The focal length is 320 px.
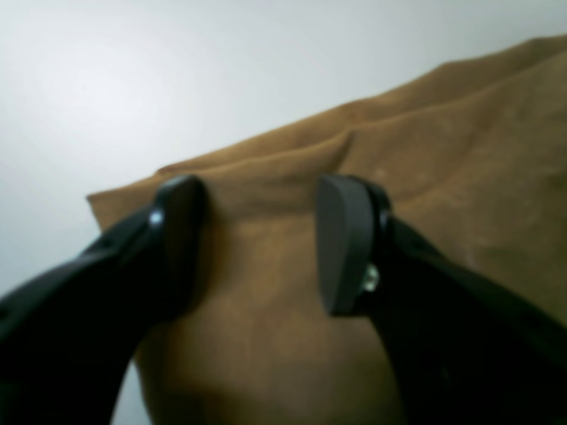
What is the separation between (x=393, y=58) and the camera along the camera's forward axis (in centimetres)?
12.8

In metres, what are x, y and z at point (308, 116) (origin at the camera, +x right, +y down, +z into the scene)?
(0.009, -0.037, 0.124)

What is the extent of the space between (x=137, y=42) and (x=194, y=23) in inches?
0.87

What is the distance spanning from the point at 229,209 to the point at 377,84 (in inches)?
2.94

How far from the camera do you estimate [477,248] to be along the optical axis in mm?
121

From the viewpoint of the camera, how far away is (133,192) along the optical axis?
0.115 m

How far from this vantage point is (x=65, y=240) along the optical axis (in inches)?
4.32

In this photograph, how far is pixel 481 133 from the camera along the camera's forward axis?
0.415 feet

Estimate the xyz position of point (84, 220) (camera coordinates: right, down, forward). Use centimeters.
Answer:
(-7.2, 0.3, 11.1)

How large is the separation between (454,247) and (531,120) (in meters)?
0.058

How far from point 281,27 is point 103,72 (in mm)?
69

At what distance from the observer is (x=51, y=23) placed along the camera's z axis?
11.2cm

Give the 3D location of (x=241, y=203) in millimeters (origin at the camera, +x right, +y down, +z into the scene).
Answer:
(-15, -3, 113)

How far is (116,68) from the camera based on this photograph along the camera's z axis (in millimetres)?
114

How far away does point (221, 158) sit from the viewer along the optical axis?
118 millimetres

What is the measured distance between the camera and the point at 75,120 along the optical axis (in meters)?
0.112

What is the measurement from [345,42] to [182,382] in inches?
5.43
